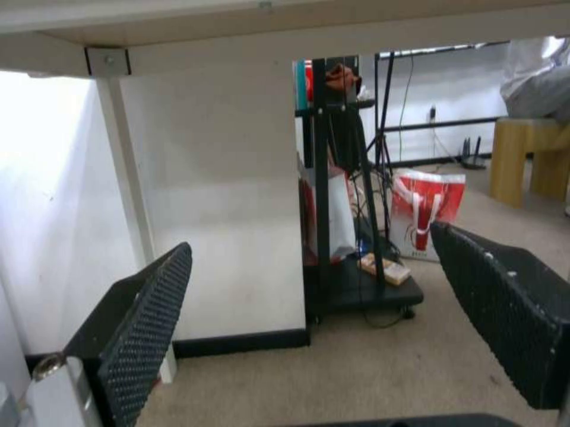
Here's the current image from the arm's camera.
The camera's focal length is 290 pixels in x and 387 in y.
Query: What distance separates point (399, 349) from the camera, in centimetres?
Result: 92.6 centimetres
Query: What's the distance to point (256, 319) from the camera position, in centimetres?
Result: 94.4 centimetres
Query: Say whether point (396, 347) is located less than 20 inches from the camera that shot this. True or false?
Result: False
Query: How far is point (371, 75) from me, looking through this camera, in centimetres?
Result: 261.9 centimetres
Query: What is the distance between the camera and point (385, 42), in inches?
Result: 25.0 inches
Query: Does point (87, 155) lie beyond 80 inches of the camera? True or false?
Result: False
